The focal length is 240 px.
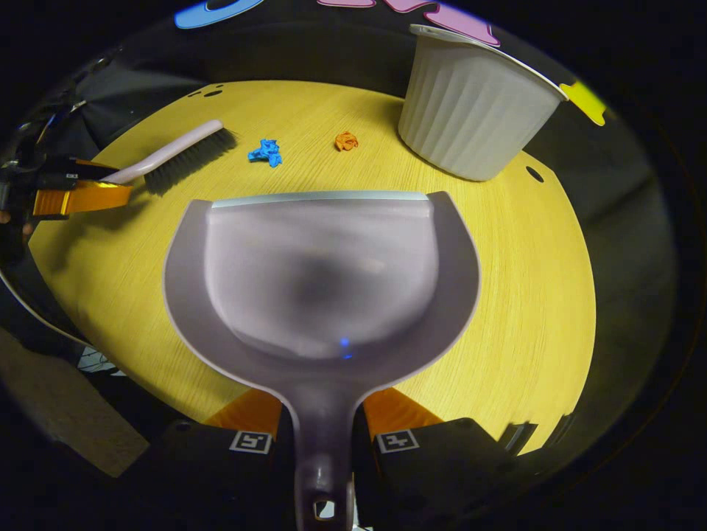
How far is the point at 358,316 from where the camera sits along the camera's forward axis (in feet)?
0.542

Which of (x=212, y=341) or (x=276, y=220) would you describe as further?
(x=276, y=220)

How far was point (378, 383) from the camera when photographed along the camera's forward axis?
11.6 cm

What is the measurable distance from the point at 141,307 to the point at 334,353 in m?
0.202

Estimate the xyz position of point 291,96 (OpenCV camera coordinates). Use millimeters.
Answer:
(-114, -416, 372)

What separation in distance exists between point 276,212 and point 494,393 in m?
0.302

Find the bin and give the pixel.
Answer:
[470,110]

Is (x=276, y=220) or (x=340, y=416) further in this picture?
(x=276, y=220)

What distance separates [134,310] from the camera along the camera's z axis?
15.8 cm

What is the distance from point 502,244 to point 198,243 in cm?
34.7

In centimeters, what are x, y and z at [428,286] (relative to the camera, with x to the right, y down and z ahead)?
(5.6, 1.7, 17.0)

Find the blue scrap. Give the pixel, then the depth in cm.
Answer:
[265, 151], 25.2 cm

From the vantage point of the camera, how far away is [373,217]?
6.95 inches

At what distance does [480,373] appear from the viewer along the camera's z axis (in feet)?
0.652

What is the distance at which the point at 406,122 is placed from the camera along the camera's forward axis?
28.9 centimetres

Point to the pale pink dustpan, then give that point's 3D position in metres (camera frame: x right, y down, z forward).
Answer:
(320, 272), at (-0.024, 0.006, 0.172)

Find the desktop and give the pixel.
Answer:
(529, 294)

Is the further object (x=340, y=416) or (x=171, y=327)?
(x=171, y=327)

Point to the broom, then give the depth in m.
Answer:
[170,153], 0.189 m

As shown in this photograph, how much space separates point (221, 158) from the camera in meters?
0.261

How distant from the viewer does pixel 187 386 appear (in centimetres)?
14.5

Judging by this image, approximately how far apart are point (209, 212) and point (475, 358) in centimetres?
29.8
